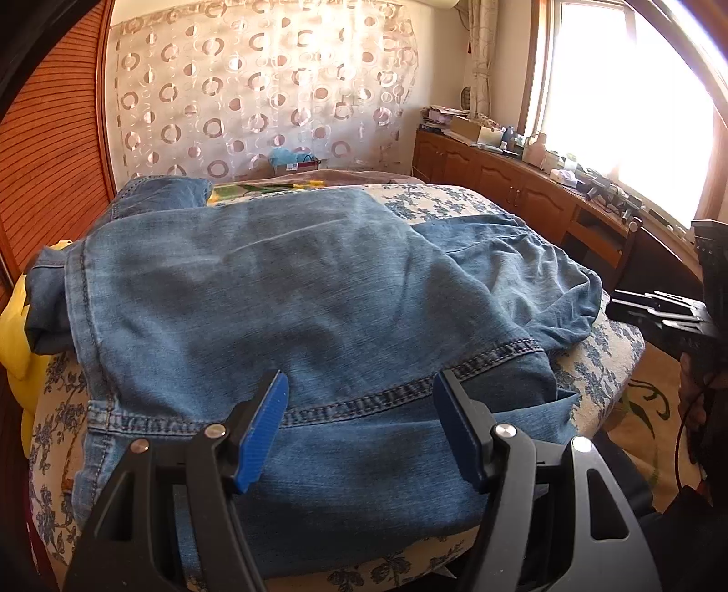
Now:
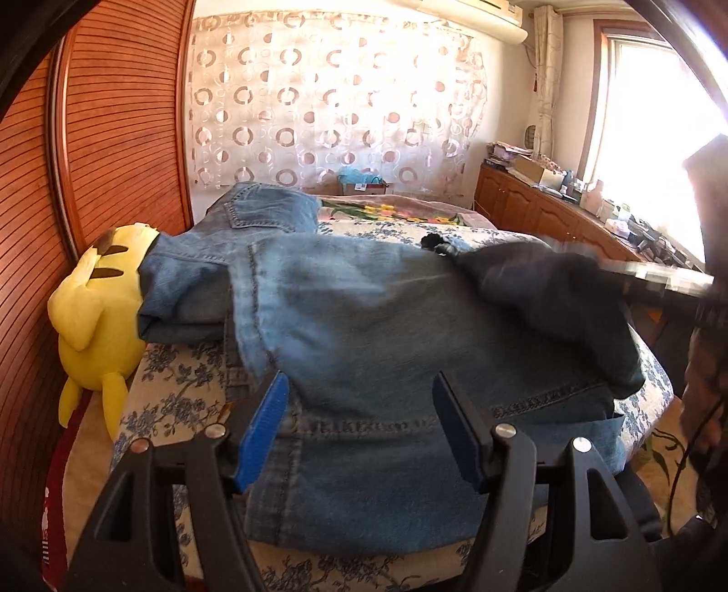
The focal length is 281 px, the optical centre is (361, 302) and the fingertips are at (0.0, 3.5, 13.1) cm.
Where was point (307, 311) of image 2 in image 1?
[139, 297]
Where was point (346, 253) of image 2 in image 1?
[184, 226]
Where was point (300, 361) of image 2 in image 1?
[119, 352]
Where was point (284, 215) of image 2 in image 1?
[157, 203]
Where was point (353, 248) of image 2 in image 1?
[192, 220]
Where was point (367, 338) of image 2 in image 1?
[197, 319]
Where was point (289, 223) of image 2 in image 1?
[157, 212]
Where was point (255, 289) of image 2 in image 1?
[84, 283]
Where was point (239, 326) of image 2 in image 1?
[72, 323]
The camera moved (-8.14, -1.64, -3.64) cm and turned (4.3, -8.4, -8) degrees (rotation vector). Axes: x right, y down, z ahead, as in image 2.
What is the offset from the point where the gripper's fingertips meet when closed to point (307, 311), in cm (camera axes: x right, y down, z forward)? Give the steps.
Match in image 1: (139, 297)
Lens distortion: too large to triangulate
Estimated depth ≈ 19.0 cm
Right of the camera = (x - centre x) × depth / focal length = (307 - 361) × 19.0 / 281 = -3.7 cm
Down from the camera = (y - centre y) × depth / focal length = (311 - 302) × 19.0 / 281 = 0.6 cm
From the fingertips = (right, down, depth) - fingertips = (-3.7, 0.6, 19.0) - (0.0, 3.5, 13.1) = (-3.7, -2.9, 5.9) cm
Between the fingers? no
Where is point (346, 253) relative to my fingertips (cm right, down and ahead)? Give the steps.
Match in image 1: (184, 226)
Lens distortion: too large to triangulate
Estimated depth ≈ 22.3 cm
Right of the camera = (x - centre x) × depth / focal length = (346 - 361) × 22.3 / 281 = -1.2 cm
Down from the camera = (y - centre y) × depth / focal length = (253 - 302) × 22.3 / 281 = -3.9 cm
From the fingertips = (right, down, depth) - fingertips = (-1.2, -3.9, 22.3) - (0.0, 3.5, 13.1) = (-1.2, -7.4, 9.2) cm
Between the fingers? no
